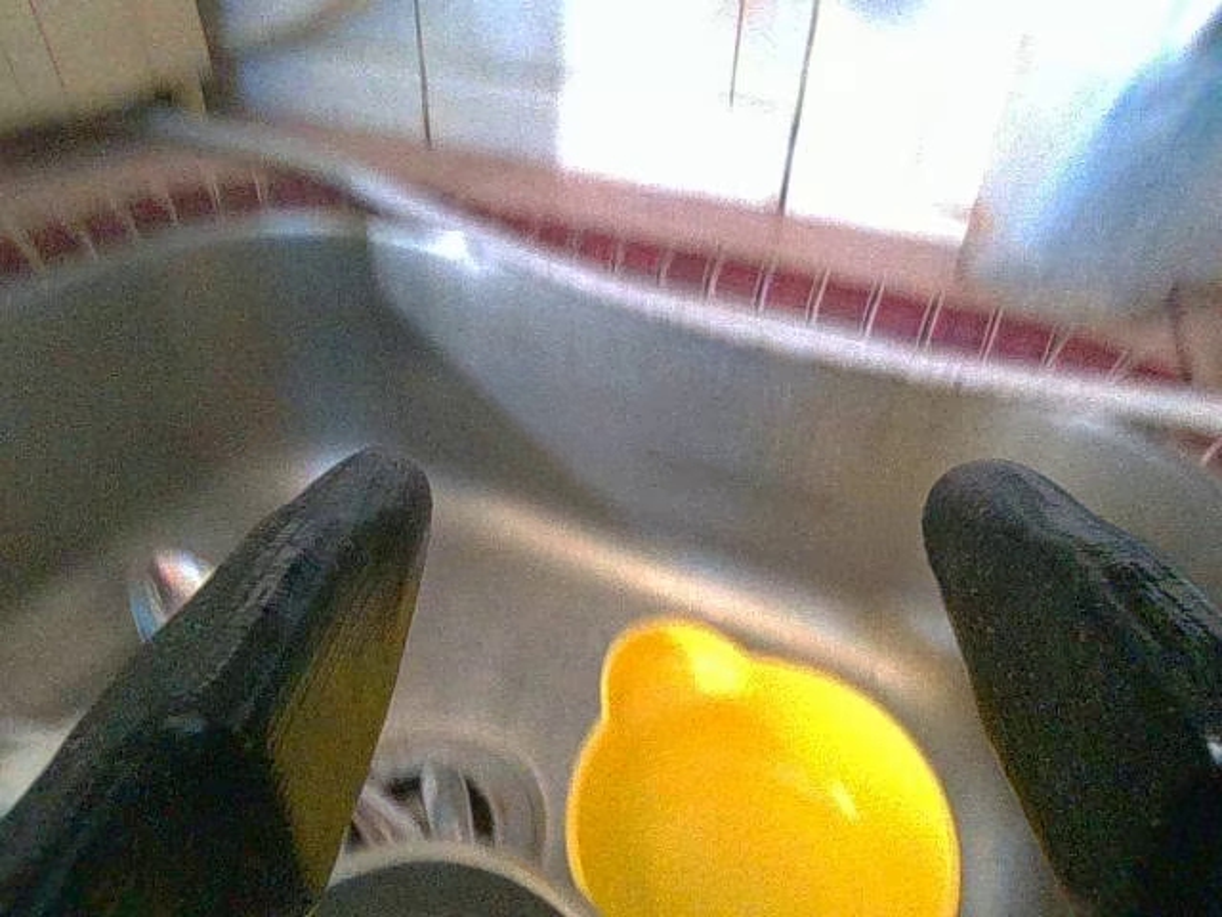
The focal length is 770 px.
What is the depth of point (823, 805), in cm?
24.1
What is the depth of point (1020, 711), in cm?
7.9
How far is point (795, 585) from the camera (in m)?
0.309
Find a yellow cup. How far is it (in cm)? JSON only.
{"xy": [764, 801], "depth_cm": 24.4}
